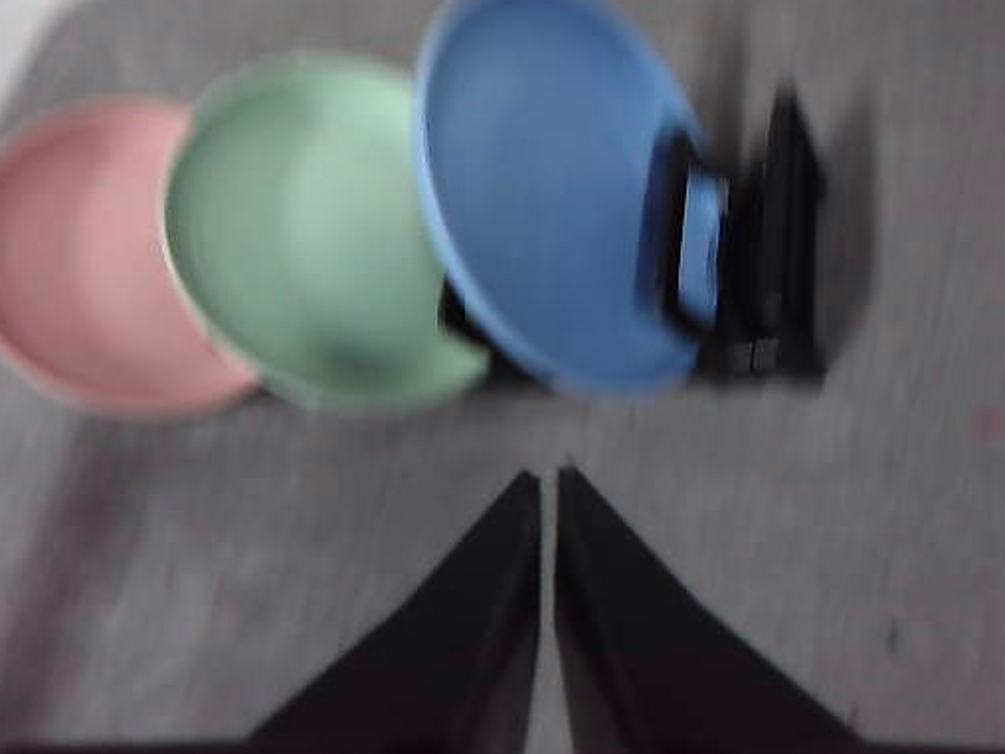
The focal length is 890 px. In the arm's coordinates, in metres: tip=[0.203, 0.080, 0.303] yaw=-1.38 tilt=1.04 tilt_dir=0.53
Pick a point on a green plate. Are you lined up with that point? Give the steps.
Green plate: at (301, 260)
Where the gripper would land if it went straight down: (925, 736)
Gap right in the picture ~ -0.248 m
Gap up in the picture ~ 0.229 m
Picture right, in the arm's axes = (cos(yaw), sin(yaw)) = (cos(-1.38), sin(-1.38)) = (0.190, -0.982)
Picture up, in the arm's axes = (-sin(yaw), cos(yaw)) = (0.982, 0.190)
Move = gap right * picture right + gap up * picture up = -0.248 * (0.190, -0.982) + 0.229 * (0.982, 0.190) = (0.178, 0.287) m
Target = tip + move = (0.203, 0.080) + (0.178, 0.287) = (0.381, 0.367) m
Length of the move = sqrt(0.178**2 + 0.287**2) = 0.338 m
Lined up (within 0.02 m)? 0.338 >= 0.02, so no
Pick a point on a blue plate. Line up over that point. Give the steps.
Blue plate: at (552, 111)
Where the gripper would land if it went straight down: (925, 736)
Gap right in the picture ~ -0.086 m
Gap up in the picture ~ 0.249 m
Picture right, in the arm's axes = (cos(yaw), sin(yaw)) = (cos(-1.38), sin(-1.38)) = (0.190, -0.982)
Picture up, in the arm's axes = (-sin(yaw), cos(yaw)) = (0.982, 0.190)
Move = gap right * picture right + gap up * picture up = -0.086 * (0.190, -0.982) + 0.249 * (0.982, 0.190) = (0.228, 0.132) m
Target = tip + move = (0.203, 0.080) + (0.228, 0.132) = (0.431, 0.212) m
Length of the move = sqrt(0.228**2 + 0.132**2) = 0.263 m
Lined up to begin with (within 0.02 m)? 0.263 >= 0.02, so no
